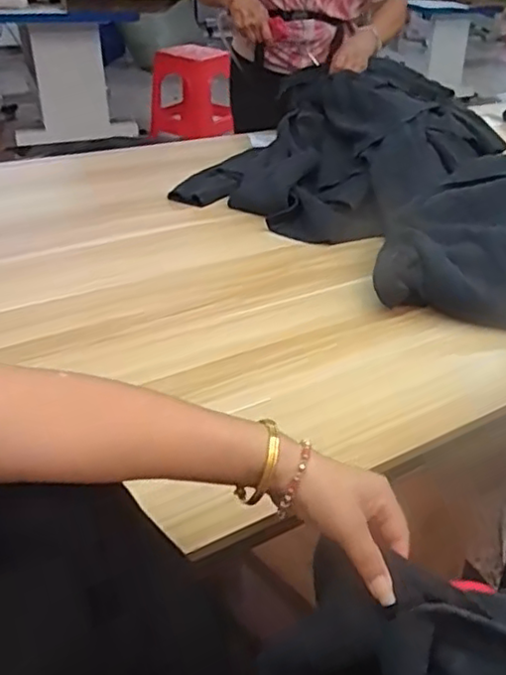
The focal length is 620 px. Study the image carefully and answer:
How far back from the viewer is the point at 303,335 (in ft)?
2.614

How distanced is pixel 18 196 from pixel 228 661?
2.868ft

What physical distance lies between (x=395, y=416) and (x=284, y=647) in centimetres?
25.1

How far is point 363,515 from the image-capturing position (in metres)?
0.470

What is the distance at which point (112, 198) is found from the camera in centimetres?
112.6

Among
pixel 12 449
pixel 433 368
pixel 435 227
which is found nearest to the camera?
pixel 12 449

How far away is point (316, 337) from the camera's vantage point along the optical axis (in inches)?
31.16

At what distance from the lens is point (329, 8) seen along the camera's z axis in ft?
4.651

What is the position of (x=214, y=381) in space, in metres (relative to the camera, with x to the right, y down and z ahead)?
(-0.040, 0.047, 0.731)

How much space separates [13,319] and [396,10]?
1100 mm

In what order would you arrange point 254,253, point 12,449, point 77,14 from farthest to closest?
point 77,14
point 254,253
point 12,449

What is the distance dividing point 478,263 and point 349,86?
513mm

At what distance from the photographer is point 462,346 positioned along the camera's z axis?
772mm

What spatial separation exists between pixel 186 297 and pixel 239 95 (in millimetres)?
851

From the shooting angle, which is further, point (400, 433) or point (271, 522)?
point (400, 433)

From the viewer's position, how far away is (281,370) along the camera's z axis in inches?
29.31

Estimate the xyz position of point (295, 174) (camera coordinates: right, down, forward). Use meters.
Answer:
(0.073, -0.283, 1.054)

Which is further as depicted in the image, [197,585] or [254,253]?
[254,253]

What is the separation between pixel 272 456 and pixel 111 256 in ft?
1.909

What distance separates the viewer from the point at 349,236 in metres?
0.989

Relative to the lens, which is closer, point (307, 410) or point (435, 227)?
point (307, 410)

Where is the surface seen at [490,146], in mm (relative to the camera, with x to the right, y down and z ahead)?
(470, -378, 1147)

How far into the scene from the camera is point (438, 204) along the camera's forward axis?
88.8 centimetres
